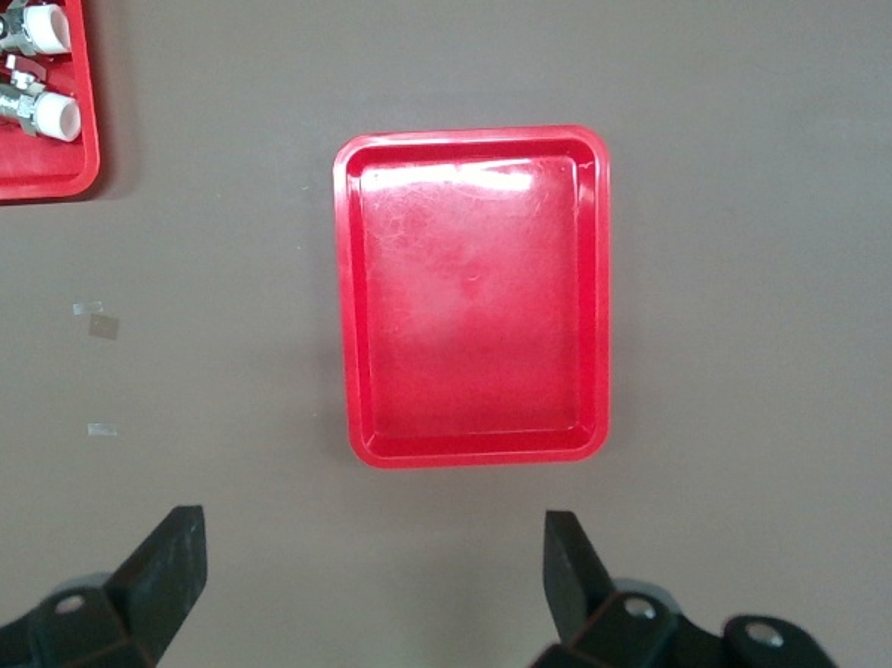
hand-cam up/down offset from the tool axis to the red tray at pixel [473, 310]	0.4 inches up
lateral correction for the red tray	right
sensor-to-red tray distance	23.6 inches
